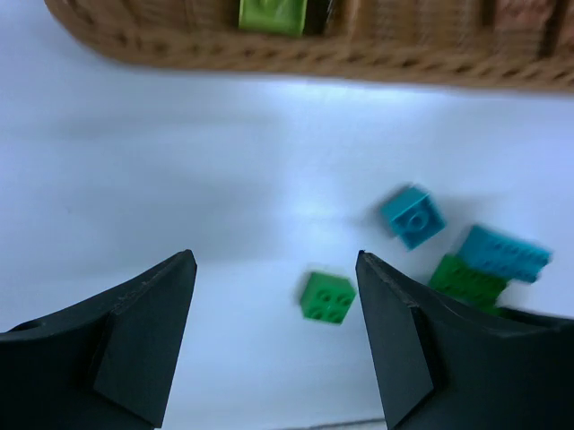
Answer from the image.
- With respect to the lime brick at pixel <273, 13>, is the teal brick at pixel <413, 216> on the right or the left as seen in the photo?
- Right
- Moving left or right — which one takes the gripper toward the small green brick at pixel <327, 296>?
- Right
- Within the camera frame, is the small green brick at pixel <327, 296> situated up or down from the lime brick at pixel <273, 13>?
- Down
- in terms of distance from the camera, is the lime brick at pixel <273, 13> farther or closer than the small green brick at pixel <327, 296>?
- Closer
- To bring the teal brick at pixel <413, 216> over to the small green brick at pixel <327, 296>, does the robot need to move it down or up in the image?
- Down
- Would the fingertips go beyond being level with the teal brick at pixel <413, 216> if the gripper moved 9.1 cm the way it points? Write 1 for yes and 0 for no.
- 1
